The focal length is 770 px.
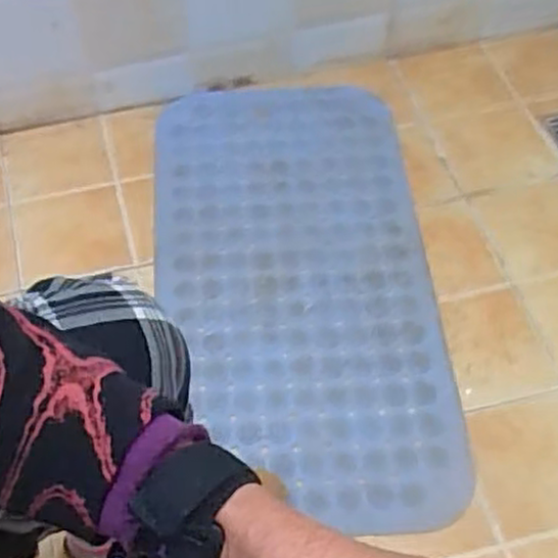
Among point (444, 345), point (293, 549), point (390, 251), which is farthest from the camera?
point (390, 251)

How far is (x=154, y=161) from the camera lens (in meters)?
1.066

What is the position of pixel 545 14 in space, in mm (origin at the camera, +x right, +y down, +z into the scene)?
(396, -393, 1206)

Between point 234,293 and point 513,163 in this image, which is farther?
point 513,163

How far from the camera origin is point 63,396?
0.301m

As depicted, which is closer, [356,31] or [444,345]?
[444,345]

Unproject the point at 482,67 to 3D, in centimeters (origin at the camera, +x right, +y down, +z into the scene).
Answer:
(29.7, -30.7, 117.1)

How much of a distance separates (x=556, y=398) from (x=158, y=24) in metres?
0.682

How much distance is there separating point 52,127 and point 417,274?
1.806ft

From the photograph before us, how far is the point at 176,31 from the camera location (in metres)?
1.041

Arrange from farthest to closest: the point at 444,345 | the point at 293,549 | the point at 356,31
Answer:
1. the point at 356,31
2. the point at 444,345
3. the point at 293,549

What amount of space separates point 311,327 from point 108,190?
13.51 inches

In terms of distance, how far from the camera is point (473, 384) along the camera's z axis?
2.934 ft

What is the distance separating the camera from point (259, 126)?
1.104 meters

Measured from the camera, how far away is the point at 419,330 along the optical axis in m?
0.917

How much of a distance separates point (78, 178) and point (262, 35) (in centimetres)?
32.2

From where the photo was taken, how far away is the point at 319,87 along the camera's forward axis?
1159mm

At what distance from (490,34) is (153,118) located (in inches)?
20.79

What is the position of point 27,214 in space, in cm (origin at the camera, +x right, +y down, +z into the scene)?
(-34.5, -8.9, 103.5)

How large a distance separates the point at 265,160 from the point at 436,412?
0.425 meters

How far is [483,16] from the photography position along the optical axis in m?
1.192

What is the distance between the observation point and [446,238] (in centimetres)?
100.4

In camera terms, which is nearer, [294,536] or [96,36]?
[294,536]
